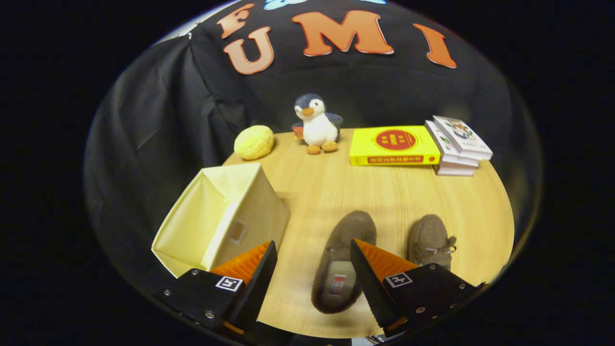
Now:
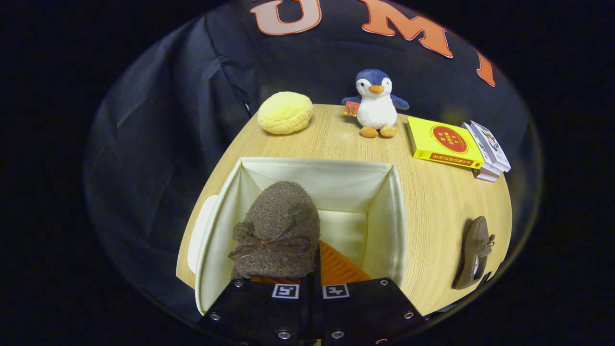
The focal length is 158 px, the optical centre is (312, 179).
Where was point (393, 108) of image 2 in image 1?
[331, 124]
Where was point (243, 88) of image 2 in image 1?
[235, 123]
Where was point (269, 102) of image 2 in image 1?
[241, 134]
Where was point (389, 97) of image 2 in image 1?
[324, 115]
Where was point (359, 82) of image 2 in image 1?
[295, 109]
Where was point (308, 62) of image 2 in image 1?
[277, 97]
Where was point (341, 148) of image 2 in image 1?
[288, 166]
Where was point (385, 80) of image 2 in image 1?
[313, 101]
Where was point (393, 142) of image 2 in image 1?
[336, 155]
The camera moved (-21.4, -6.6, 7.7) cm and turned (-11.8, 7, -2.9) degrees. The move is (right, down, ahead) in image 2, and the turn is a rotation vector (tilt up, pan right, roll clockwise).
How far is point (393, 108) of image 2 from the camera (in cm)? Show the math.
Same point in image 1: (331, 124)
Lens distortion: too large to triangulate
Depth by eye ~ 36.3 cm
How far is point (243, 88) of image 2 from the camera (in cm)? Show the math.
Same point in image 1: (235, 123)
Lens distortion: too large to triangulate
Depth by eye ~ 66.0 cm
